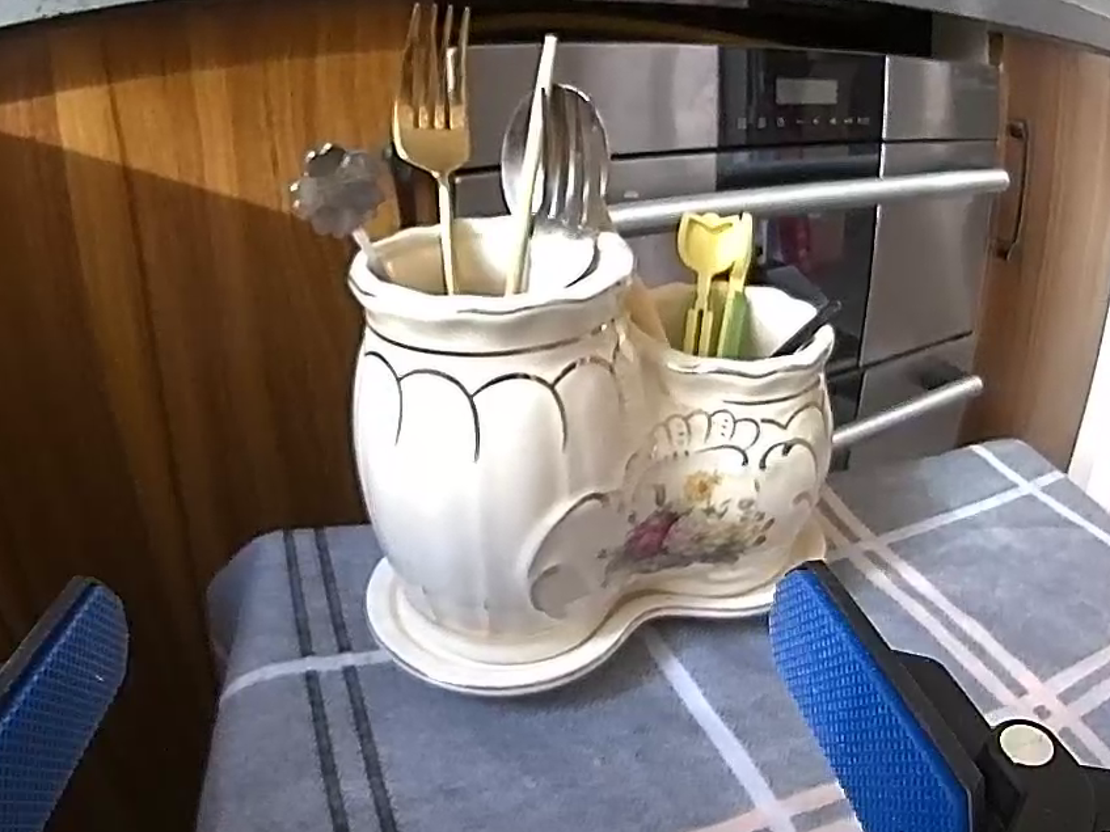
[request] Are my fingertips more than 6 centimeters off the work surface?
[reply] Yes.
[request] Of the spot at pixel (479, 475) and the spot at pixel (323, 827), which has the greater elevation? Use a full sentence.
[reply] The one that's higher is the spot at pixel (479, 475).
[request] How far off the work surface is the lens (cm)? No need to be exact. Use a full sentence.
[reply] The lens's height over the work surface is 22 centimeters.
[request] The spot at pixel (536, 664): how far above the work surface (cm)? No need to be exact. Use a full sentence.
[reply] The spot at pixel (536, 664) is 2 centimeters above the work surface.
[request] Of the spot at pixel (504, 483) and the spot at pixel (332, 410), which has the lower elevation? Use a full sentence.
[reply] The one that's lower is the spot at pixel (332, 410).
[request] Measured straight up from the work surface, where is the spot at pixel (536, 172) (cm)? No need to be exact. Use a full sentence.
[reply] The spot at pixel (536, 172) is 17 centimeters above the work surface.
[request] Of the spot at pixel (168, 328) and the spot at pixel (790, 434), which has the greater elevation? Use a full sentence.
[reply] The one that's higher is the spot at pixel (790, 434).
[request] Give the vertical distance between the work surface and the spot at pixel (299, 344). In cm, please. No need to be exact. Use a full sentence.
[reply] Relative to the work surface, the height of the spot at pixel (299, 344) is 4 centimeters.
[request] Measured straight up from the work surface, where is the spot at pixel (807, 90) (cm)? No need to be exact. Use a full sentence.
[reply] Relative to the work surface, the height of the spot at pixel (807, 90) is 17 centimeters.
